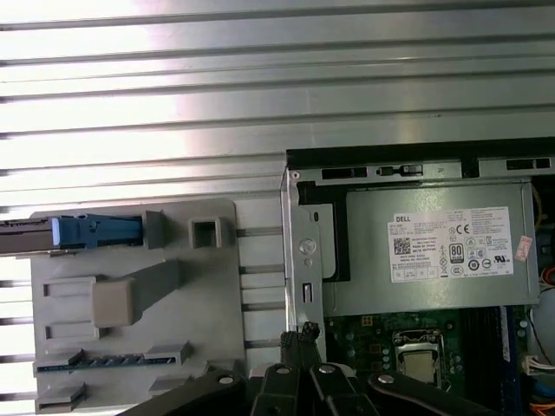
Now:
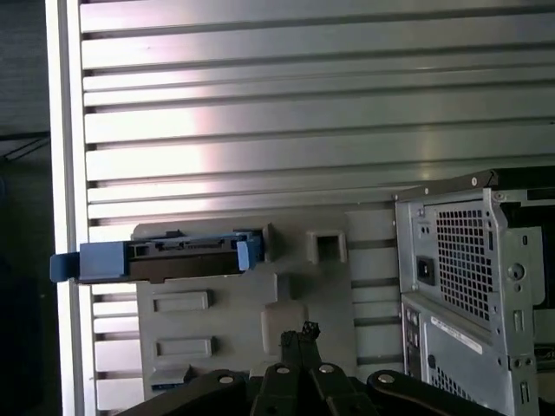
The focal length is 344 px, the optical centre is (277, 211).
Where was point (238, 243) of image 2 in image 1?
[53, 220]
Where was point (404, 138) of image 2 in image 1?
[293, 129]
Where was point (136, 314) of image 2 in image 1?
[31, 298]
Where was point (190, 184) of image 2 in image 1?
[85, 173]
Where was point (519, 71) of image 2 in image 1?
[405, 66]
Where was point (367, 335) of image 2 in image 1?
[255, 320]
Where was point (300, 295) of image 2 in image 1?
[189, 281]
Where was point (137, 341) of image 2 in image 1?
[32, 324]
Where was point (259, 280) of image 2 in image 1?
[149, 265]
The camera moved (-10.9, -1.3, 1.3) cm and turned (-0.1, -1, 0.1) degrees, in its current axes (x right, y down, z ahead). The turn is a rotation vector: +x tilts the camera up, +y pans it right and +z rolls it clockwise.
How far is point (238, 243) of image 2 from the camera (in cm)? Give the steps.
Same point in image 1: (53, 220)
Lens distortion: small
Without the rotation = (53, 220) rotated by (0.1, 1, -0.1) degrees = (61, 220)
Parallax in x = 61 - 238 = -177 px
Pixels from centre = 61 - 277 = -216 px
Depth = (focal length * move right - pixels from centre * move ahead) / parallax = (344 * (-10.9) - (-216) * 1.3) / (-177) = (-3749.6 - (-280.8)) / (-177) = -3468.8 / (-177) = 19.6 cm
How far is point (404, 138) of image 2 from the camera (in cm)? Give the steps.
Same point in image 1: (293, 129)
Lens distortion: small
Without the rotation = (293, 129) rotated by (0.1, 1, -0.1) degrees = (299, 128)
Parallax in x = 299 - 404 = -105 px
Pixels from centre = 299 - 277 = 22 px
Depth = (focal length * move right - pixels from centre * move ahead) / parallax = (344 * (-10.9) - 22 * 1.3) / (-105) = (-3749.6 - 28.6) / (-105) = -3778.2 / (-105) = 36.0 cm
